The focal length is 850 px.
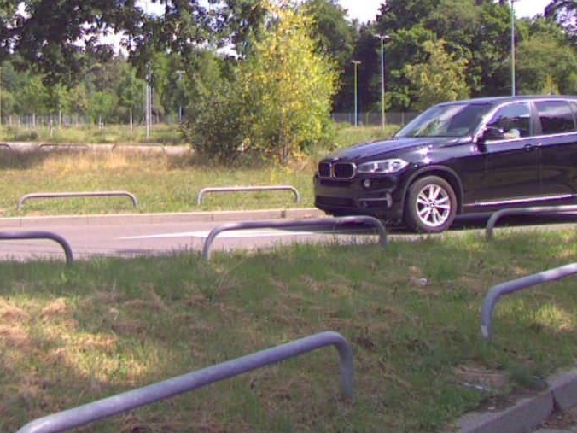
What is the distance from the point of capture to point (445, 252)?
7.78 meters

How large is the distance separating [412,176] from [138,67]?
1852 cm

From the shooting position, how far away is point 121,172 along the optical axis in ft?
65.6

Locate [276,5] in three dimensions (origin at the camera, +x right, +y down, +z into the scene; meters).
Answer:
(-0.28, -4.86, 20.35)

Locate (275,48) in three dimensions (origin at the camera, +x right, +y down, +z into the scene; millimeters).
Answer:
(-327, -3975, 20949)

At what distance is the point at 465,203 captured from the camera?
11.3 metres

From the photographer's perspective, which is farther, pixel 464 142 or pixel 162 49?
pixel 162 49

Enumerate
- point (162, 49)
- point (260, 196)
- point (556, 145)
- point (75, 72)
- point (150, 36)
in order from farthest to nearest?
1. point (150, 36)
2. point (162, 49)
3. point (75, 72)
4. point (260, 196)
5. point (556, 145)

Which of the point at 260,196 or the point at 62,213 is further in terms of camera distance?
the point at 260,196

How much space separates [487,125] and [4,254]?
21.2 ft

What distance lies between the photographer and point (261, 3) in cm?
2343

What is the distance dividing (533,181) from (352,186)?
2.42m

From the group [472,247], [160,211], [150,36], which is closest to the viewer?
[472,247]

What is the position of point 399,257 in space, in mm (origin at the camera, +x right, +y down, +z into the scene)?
(918, 327, 7741)

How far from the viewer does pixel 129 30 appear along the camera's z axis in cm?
2677

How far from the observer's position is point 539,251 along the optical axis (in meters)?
7.87

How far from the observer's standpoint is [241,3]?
77.0 ft

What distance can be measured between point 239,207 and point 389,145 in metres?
3.17

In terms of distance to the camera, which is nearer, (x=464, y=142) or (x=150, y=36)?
(x=464, y=142)

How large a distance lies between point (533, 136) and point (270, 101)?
9.43m

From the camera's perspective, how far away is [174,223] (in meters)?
12.2

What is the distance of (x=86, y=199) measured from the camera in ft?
44.6

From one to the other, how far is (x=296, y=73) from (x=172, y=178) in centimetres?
451
